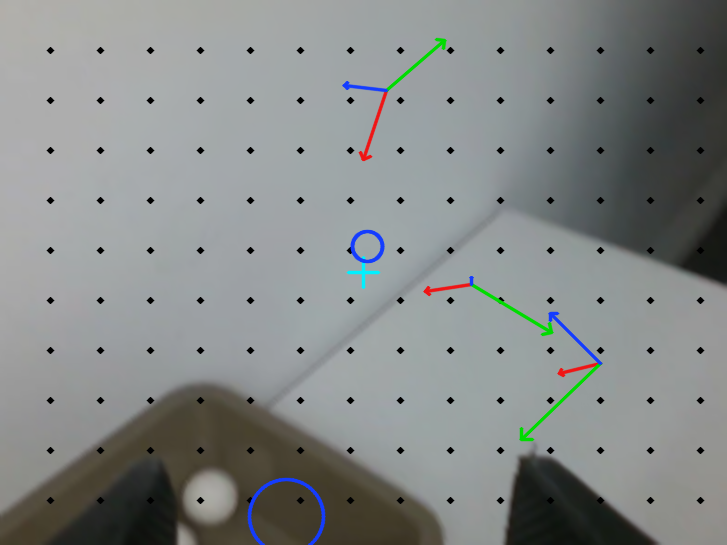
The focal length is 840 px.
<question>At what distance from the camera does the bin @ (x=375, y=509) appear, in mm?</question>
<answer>537 millimetres.</answer>
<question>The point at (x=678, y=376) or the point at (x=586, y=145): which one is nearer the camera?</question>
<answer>The point at (x=678, y=376).</answer>
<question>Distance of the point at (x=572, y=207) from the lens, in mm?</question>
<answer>1164 millimetres.</answer>
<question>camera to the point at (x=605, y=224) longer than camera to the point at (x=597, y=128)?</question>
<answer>Yes.</answer>
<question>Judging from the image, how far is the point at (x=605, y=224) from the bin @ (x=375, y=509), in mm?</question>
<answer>890 millimetres.</answer>
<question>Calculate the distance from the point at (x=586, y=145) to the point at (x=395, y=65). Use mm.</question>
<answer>504 millimetres.</answer>
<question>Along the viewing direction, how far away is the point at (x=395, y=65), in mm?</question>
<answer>680 millimetres.</answer>
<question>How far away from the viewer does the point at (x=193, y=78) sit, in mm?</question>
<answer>504 millimetres.</answer>
